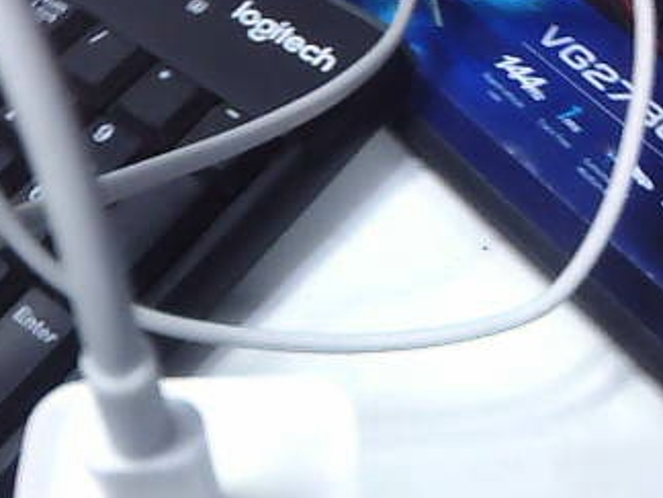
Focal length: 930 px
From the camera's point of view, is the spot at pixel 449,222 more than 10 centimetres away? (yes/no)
yes

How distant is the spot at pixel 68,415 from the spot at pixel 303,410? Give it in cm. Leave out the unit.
2.3

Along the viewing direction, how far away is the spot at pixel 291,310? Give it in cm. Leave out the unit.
20.8

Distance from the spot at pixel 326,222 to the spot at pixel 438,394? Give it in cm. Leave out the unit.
5.0

